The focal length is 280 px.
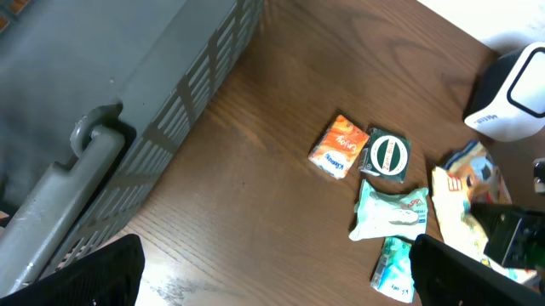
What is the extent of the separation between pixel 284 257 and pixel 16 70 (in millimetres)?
404

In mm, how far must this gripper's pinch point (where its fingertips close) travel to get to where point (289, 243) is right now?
292

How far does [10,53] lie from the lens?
32.8 centimetres

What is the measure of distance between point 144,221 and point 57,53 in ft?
0.771

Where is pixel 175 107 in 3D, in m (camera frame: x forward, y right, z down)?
(0.194, -0.070, -0.032)

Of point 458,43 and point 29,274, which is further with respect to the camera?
point 458,43

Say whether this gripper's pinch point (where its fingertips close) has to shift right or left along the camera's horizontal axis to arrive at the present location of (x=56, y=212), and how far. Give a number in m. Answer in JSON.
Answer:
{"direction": "left", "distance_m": 0.071}

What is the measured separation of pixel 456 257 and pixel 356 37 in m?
0.421

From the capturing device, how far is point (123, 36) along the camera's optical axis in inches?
13.94

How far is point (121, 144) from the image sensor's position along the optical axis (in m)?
0.099

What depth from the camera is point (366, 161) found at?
15.02 inches

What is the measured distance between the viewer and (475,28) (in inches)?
17.91

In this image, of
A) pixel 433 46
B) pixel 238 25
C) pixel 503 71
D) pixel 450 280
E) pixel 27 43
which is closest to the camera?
pixel 450 280

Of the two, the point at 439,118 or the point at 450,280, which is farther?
the point at 439,118

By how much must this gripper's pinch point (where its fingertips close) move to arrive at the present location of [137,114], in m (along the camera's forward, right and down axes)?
(0.011, -0.052, -0.049)

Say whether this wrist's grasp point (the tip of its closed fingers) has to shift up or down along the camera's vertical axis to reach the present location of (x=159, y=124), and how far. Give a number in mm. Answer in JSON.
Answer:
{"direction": "up", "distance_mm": 53}

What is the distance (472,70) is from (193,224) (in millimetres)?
504

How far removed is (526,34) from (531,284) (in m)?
0.375

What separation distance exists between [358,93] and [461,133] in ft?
0.609

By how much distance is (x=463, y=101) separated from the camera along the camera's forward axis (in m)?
0.449

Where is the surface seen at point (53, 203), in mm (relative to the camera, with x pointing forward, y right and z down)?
(90, -73, 17)

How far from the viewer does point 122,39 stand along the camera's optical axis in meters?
0.353

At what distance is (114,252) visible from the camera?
3.30 inches

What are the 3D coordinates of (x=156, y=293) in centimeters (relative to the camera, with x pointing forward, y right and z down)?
(33.9, -14.6, 17.3)

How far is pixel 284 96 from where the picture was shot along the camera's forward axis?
39.8cm

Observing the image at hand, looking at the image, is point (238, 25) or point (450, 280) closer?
point (450, 280)

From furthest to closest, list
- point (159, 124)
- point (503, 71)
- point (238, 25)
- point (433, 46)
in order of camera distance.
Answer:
point (433, 46) → point (503, 71) → point (238, 25) → point (159, 124)
